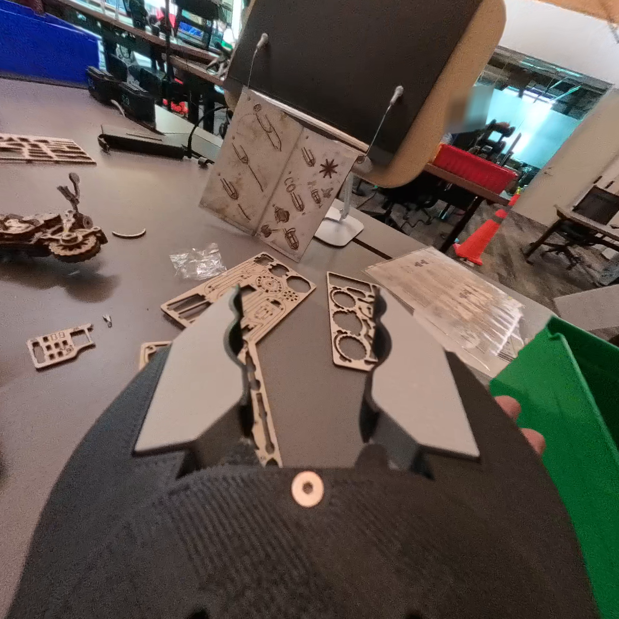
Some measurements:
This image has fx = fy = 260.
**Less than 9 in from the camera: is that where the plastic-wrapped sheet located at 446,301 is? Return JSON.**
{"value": false}

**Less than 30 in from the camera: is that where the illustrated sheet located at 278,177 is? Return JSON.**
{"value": true}

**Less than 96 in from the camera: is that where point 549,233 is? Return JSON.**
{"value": false}

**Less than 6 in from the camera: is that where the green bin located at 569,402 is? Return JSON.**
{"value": false}

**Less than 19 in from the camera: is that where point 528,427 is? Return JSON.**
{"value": true}

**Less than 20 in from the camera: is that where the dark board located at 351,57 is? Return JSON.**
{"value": true}

